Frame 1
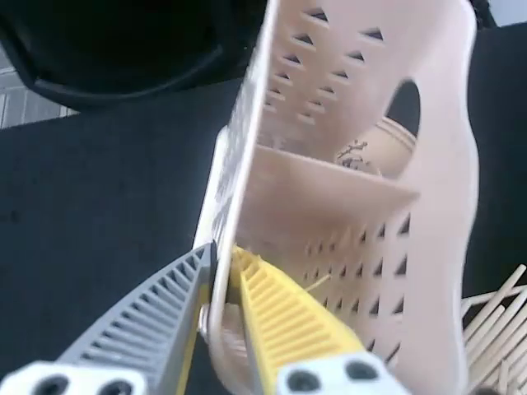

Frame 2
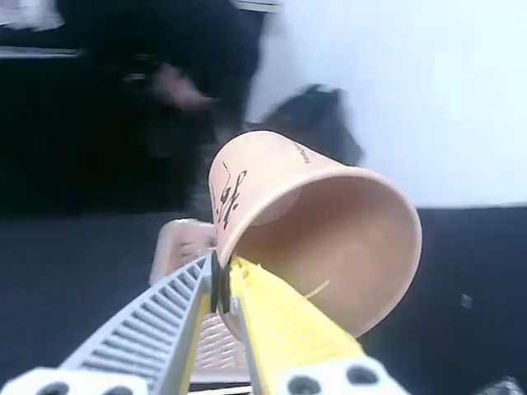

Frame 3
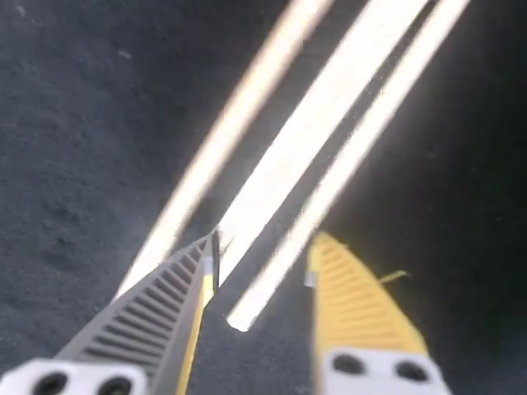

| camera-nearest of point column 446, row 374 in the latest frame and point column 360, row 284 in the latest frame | point column 360, row 284 in the latest frame |
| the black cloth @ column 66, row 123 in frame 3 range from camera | 10.9 centimetres |
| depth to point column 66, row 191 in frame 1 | 39.2 centimetres |
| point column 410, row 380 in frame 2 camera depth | 41.4 centimetres |
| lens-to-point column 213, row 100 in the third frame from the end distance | 40.4 centimetres |
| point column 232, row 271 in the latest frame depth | 13.1 centimetres |
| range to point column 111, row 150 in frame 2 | 65.4 centimetres |
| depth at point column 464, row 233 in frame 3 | 12.6 centimetres |
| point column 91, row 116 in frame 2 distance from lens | 61.4 centimetres |
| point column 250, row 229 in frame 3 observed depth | 12.4 centimetres |
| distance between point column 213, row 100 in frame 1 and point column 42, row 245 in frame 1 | 22.7 centimetres |
